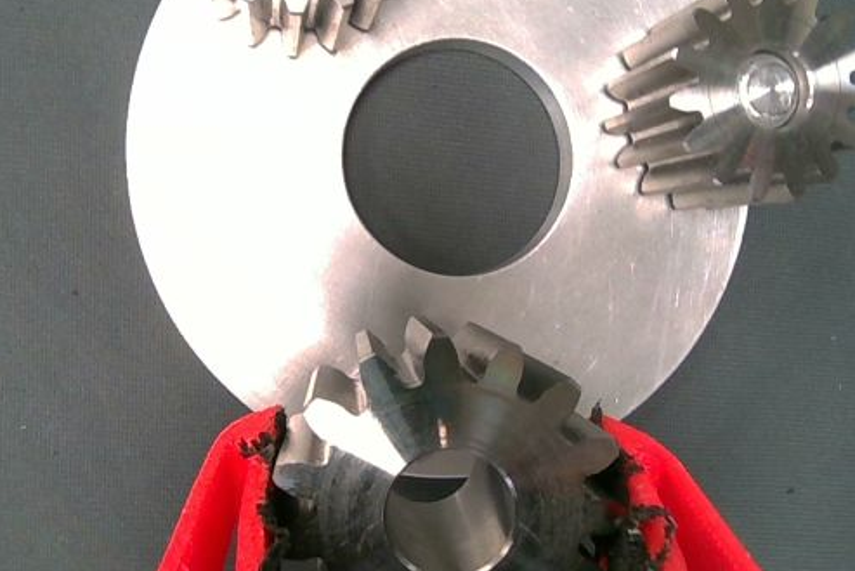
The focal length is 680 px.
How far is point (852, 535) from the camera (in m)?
0.17
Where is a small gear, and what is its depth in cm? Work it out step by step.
Pixel: (737, 92)
Endpoints: (686, 10), (794, 196)
Size in pixels = √((794 − 686)² + (196 − 10)²) = 215 px
True size ≈ 4.1 cm
Distance = focal length × true size ÷ size in pixels = 680 × 4.1 ÷ 215 = 13.0 cm
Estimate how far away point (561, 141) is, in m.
0.15
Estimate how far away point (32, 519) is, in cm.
14.5
